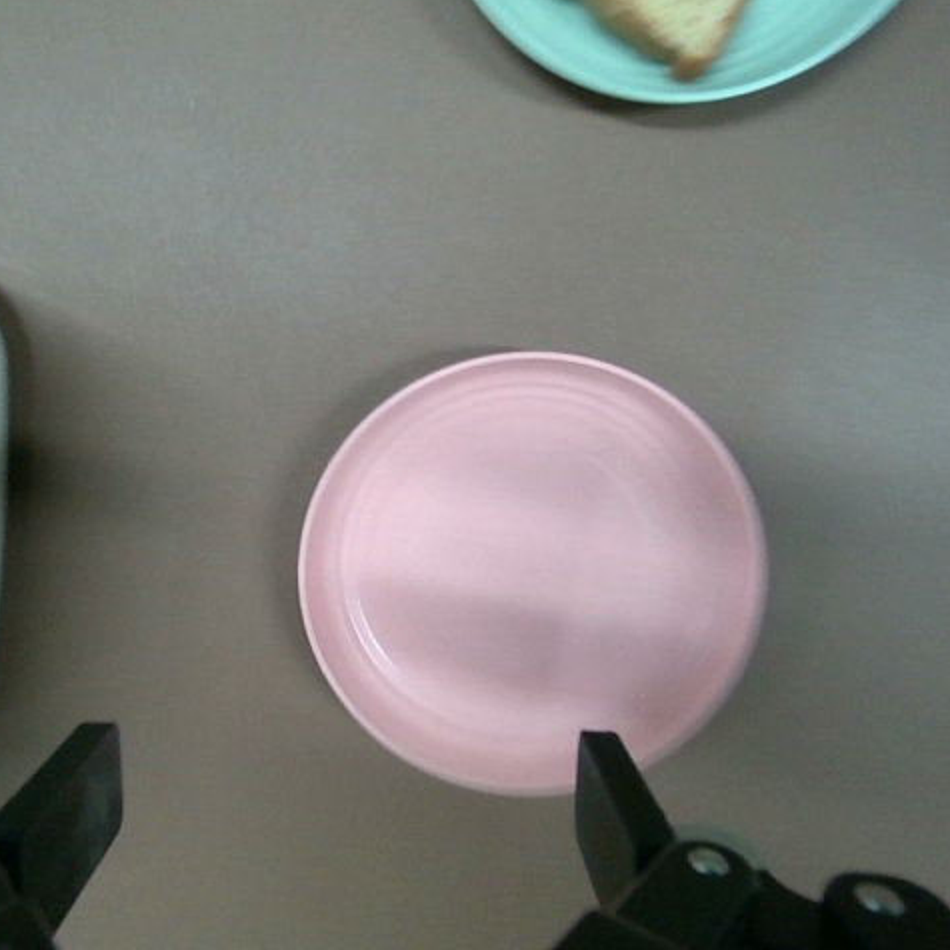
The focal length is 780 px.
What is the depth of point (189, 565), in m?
0.370
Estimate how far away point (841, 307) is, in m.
0.330
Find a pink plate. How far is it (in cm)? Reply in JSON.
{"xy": [533, 559], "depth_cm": 35.8}
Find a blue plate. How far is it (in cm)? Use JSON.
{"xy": [789, 31], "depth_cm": 30.2}
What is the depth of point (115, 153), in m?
0.337
